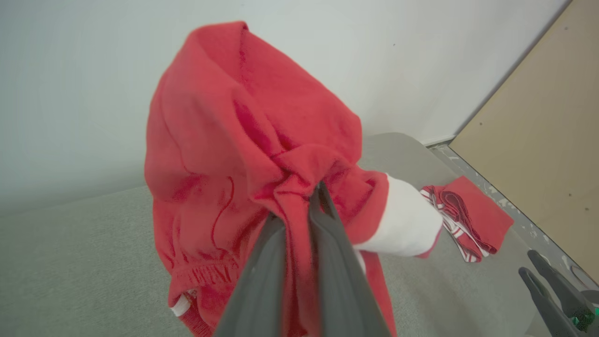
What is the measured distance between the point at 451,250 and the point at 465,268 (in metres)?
0.038

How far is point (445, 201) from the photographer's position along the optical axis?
46.2 centimetres

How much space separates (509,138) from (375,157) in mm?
959

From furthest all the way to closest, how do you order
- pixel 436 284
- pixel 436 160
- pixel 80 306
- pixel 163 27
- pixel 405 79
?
pixel 405 79
pixel 436 160
pixel 436 284
pixel 163 27
pixel 80 306

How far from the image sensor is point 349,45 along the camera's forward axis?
0.519 m

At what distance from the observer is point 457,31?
0.649m

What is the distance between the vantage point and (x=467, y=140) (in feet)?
3.995

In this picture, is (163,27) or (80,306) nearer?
(80,306)

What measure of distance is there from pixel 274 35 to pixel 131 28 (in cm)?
23.3

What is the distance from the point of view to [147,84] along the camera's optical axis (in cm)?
37.7

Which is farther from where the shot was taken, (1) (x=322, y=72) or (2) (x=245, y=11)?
(1) (x=322, y=72)

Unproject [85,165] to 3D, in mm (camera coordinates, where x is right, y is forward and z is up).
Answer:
(-418, 420, 26)

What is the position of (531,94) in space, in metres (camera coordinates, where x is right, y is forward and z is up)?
(0.992, 0.921, 0.366)

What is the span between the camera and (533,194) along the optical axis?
1019 mm

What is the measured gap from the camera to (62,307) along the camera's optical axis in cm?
24.0

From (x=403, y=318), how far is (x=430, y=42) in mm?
709

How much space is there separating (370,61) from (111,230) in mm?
648

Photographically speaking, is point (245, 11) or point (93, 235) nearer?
point (93, 235)

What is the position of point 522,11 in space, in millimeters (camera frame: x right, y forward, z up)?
(772, 725, 583)

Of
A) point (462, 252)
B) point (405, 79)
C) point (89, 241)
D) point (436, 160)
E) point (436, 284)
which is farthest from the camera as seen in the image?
point (405, 79)

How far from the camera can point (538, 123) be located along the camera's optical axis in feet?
3.055

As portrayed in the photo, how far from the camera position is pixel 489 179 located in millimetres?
1176

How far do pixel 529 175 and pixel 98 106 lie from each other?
5.118 feet
